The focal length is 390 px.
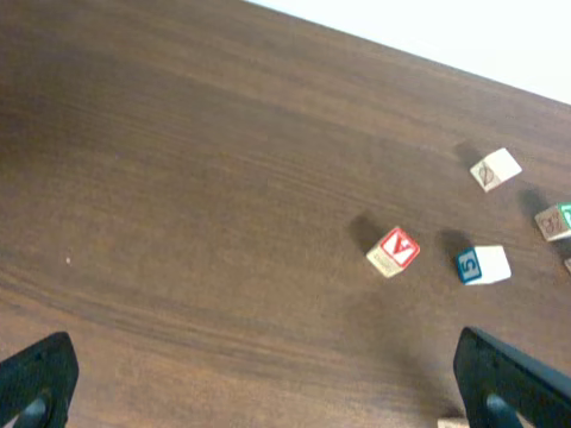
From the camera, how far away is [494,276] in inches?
14.36

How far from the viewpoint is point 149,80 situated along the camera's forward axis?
41.3cm

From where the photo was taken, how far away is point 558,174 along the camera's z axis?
0.477 m

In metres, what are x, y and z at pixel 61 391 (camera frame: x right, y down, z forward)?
(-0.052, 0.041, 0.086)

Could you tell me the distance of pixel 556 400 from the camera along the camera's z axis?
0.066 meters

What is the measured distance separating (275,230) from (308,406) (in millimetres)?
156

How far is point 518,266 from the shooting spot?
1.353 feet

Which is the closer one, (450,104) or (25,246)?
(25,246)

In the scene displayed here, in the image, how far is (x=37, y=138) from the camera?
361 mm

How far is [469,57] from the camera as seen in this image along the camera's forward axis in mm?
496

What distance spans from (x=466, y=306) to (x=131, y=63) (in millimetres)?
432

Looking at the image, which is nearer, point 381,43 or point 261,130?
point 261,130

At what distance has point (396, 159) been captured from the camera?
0.437 meters

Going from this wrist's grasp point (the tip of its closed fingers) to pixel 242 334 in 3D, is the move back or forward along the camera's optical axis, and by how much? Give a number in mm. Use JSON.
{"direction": "forward", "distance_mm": 233}

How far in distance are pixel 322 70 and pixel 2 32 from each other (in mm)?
357

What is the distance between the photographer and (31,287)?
12.11 inches

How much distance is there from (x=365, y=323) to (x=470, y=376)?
0.272 meters

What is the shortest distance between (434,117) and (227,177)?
26.6cm

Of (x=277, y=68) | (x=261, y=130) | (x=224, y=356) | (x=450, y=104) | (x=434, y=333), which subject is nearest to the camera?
(x=224, y=356)

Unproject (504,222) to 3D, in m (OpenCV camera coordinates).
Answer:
(0.240, 0.010, 0.432)

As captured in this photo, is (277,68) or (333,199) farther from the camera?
(277,68)

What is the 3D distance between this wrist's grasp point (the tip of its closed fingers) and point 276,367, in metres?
0.247

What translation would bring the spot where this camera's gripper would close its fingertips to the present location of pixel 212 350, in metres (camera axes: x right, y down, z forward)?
(-0.056, 0.079, 0.223)

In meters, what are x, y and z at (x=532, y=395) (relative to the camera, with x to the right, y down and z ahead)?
(0.044, 0.033, 0.071)

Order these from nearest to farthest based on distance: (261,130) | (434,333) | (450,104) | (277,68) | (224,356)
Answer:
1. (224,356)
2. (434,333)
3. (261,130)
4. (277,68)
5. (450,104)

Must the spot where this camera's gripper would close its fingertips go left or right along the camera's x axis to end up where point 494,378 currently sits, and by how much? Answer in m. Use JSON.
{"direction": "right", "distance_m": 0.049}

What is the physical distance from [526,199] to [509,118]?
11.5cm
